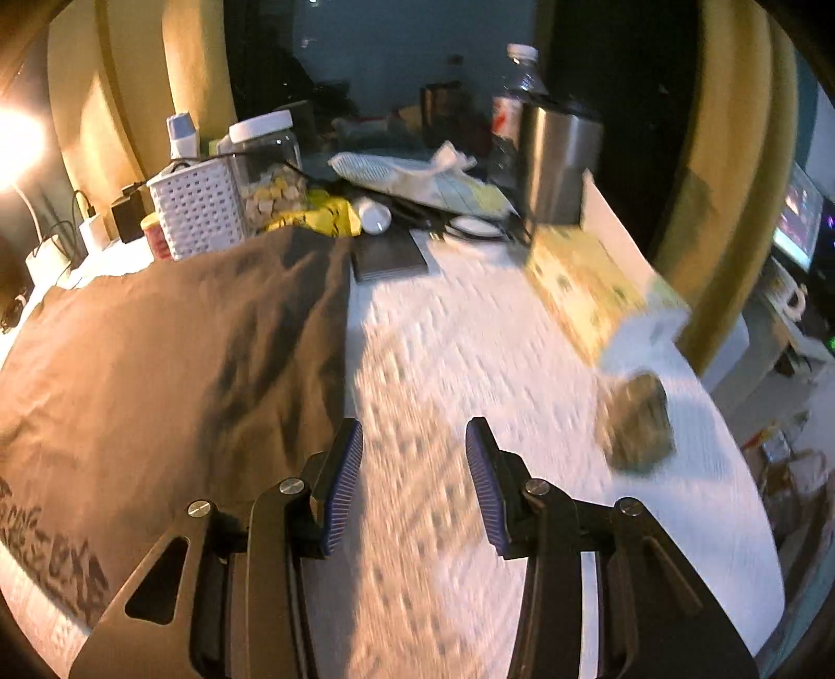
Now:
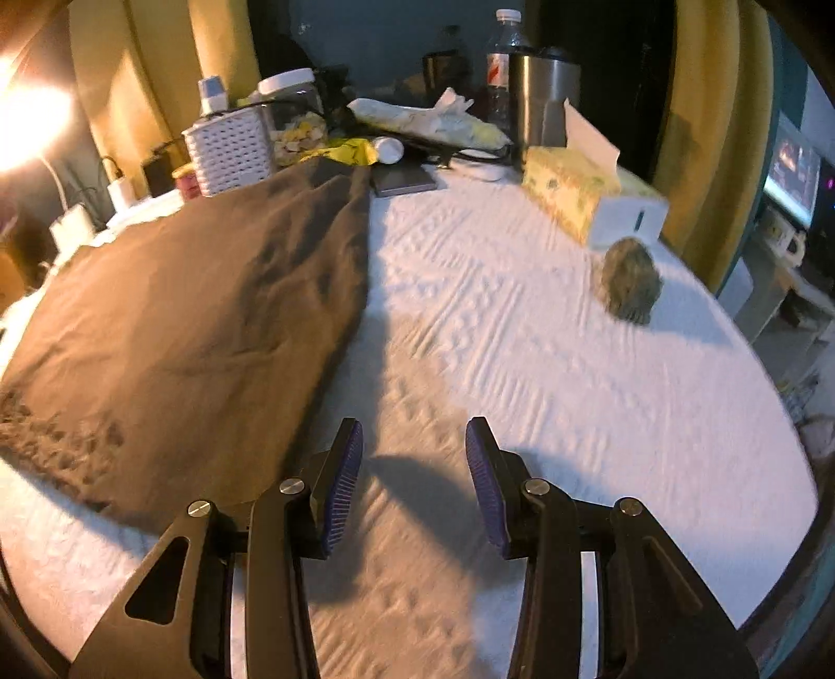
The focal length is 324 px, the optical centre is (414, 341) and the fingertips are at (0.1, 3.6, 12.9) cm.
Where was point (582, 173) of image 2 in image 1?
[600, 278]
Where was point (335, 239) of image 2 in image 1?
[305, 359]
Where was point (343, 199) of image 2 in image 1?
[318, 290]
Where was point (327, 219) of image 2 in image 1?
[297, 323]
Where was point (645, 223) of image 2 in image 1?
[662, 335]
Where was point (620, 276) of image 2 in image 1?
[631, 431]
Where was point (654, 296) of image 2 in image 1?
[663, 456]
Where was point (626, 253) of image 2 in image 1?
[641, 401]
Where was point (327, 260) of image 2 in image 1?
[295, 391]
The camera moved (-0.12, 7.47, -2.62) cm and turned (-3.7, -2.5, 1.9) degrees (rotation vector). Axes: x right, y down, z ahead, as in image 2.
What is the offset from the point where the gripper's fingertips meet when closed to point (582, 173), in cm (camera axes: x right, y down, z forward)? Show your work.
In image 1: (600, 278)
Lens distortion: too large to triangulate
Depth ≈ 20.7 cm
Right of the camera ≈ 13.4 cm
Down from the camera ≈ -13.4 cm
From the fingertips = (right, down, depth) - fingertips = (13.4, -13.4, 20.7) - (0.1, 3.6, 12.9) = (13.3, -17.0, 7.8) cm
Is that point where the fingertips would close? no
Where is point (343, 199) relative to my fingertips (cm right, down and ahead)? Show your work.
In image 1: (318, 290)
Lens distortion: too large to triangulate
Depth ≈ 26.6 cm
Right of the camera ≈ -6.4 cm
Down from the camera ≈ -12.7 cm
From the fingertips = (right, down, depth) - fingertips = (-6.4, -12.7, 26.6) - (0.1, 3.6, 12.9) = (-6.5, -16.3, 13.7) cm
Is that point where the fingertips would close? no
